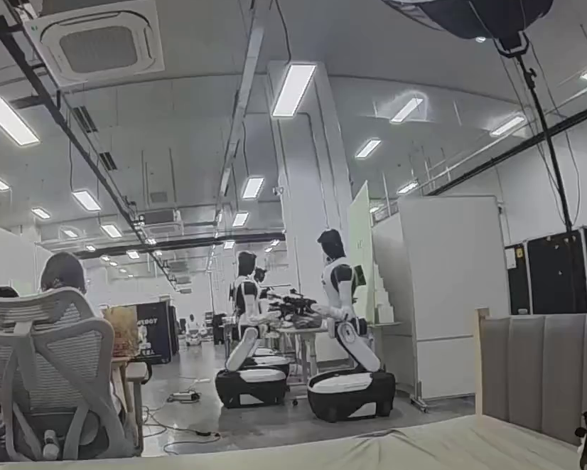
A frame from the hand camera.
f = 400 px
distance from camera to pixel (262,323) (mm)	3818
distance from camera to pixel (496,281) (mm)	3399
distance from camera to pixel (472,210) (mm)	3496
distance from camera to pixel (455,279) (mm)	3369
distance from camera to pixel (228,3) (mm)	4983
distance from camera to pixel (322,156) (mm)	6622
